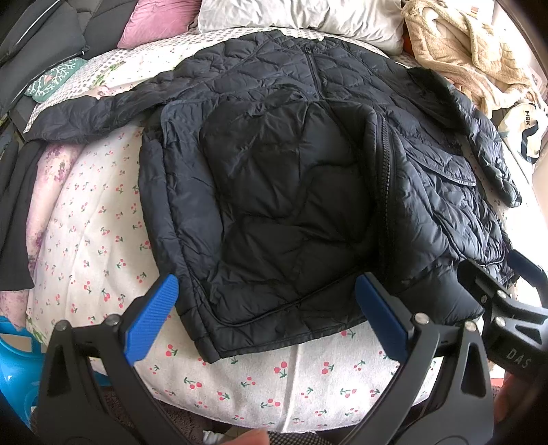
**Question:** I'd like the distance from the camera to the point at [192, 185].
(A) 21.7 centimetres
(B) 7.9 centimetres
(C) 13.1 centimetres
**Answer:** A

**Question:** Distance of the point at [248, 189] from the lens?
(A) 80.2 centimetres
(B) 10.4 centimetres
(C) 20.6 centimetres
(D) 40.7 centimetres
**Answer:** C

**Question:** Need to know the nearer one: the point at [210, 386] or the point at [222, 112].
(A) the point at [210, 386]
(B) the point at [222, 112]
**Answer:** A

